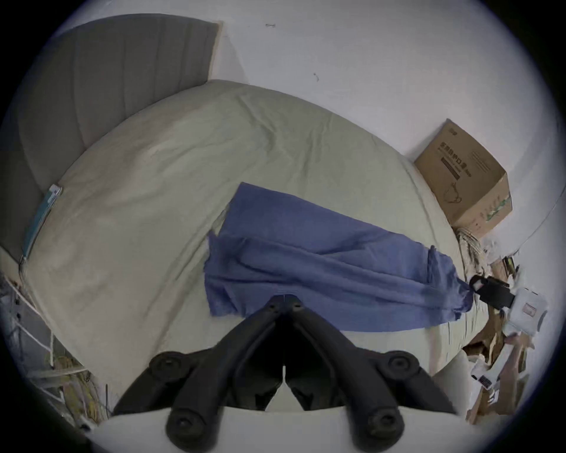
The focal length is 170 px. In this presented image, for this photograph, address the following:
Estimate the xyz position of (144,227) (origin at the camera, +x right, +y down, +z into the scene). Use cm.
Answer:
(-17.5, 0.1, 16.5)

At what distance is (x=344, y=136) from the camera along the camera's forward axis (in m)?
0.581

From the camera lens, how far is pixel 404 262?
0.919 ft

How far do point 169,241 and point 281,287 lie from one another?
14.5 centimetres

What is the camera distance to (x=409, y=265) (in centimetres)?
28.2

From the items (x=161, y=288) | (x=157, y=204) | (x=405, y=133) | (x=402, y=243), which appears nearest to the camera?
(x=161, y=288)

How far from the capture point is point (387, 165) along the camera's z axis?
590 mm

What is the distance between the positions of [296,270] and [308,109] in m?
0.777

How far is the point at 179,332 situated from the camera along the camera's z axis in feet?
0.406

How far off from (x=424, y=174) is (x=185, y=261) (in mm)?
1378

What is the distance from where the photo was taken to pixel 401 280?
0.241m

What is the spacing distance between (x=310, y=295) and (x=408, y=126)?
1.249 meters

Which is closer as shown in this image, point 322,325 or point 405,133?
point 322,325

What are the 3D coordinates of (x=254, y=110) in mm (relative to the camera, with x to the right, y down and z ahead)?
(-95, -381, 457)

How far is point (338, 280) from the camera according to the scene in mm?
207

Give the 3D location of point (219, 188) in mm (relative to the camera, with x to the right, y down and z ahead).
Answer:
(-96, -59, 237)

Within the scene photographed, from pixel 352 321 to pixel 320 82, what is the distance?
106.5 cm

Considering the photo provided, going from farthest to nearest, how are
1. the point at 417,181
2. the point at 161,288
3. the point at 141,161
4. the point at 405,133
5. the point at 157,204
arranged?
1. the point at 405,133
2. the point at 417,181
3. the point at 141,161
4. the point at 157,204
5. the point at 161,288

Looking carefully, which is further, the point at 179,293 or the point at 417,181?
the point at 417,181

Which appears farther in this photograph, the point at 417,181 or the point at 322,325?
the point at 417,181

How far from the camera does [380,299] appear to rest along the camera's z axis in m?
0.218

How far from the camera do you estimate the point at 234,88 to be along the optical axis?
0.595 metres

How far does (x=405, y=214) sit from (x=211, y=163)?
504 millimetres
